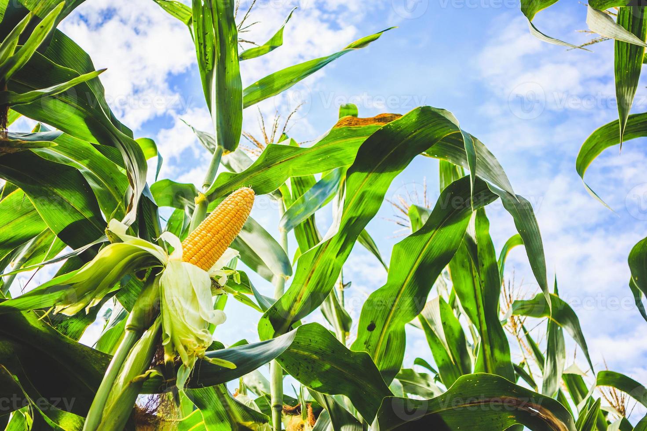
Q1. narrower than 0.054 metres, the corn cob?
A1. yes

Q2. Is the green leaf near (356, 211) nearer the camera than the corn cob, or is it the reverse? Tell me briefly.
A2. The corn cob is in front.

